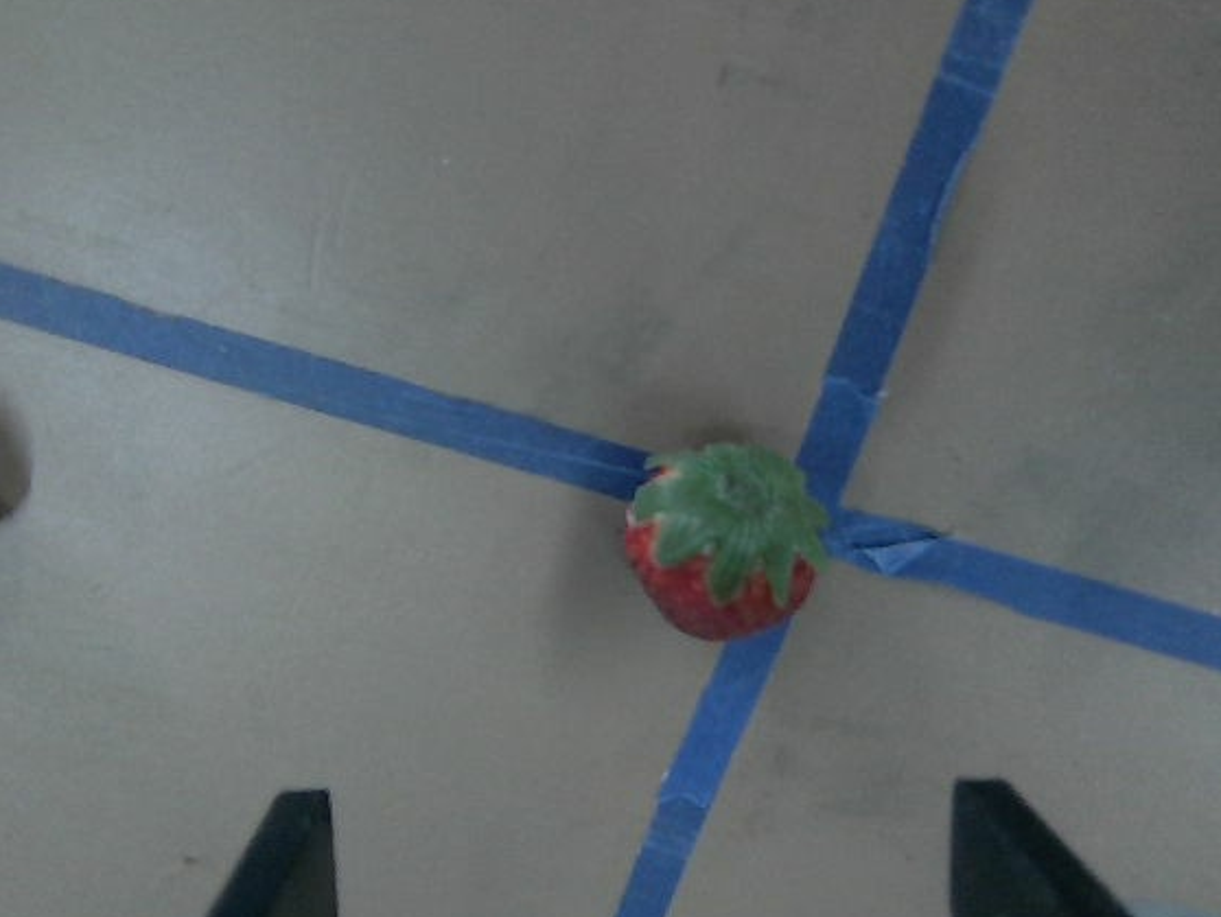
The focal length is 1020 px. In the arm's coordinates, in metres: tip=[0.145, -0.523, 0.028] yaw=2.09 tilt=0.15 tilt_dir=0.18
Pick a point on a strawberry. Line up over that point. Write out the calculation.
Strawberry: pixel (725, 543)
Where the gripper would land: (633, 704)
Offset right in the picture ≈ 0.015 m
Offset up in the picture ≈ 0.044 m
Picture right, in the arm's axes = (cos(yaw), sin(yaw)) = (cos(2.09), sin(2.09)) = (-0.496, 0.868)
Picture up, in the arm's axes = (-sin(yaw), cos(yaw)) = (-0.868, -0.496)
Move = offset right * picture right + offset up * picture up = 0.015 * (-0.496, 0.868) + 0.044 * (-0.868, -0.496) = (-0.046, -0.009) m
New position = tip + move = (0.145, -0.523) + (-0.046, -0.009) = (0.099, -0.532) m
Length of the move = sqrt((-0.046)^2 + (-0.009)^2) = 0.047 m
Lined up before moving (within 0.02 m)? 0.047 >= 0.02, so no
